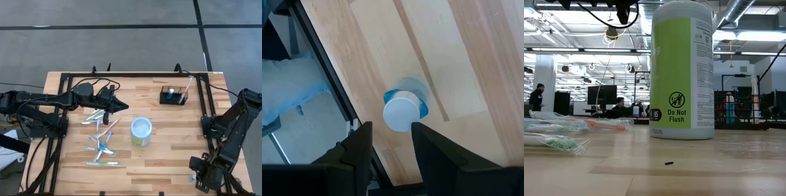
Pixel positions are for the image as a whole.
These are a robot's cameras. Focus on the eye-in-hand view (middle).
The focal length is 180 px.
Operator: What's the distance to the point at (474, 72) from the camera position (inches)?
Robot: 6.8 in.
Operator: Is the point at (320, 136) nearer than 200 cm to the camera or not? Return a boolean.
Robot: True
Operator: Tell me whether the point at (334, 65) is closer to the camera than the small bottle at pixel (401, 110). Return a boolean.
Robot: False
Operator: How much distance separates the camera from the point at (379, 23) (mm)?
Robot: 182 mm.
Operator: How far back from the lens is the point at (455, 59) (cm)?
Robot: 17.4 cm.
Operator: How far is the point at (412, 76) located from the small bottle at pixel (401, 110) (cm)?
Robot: 7.7 cm.
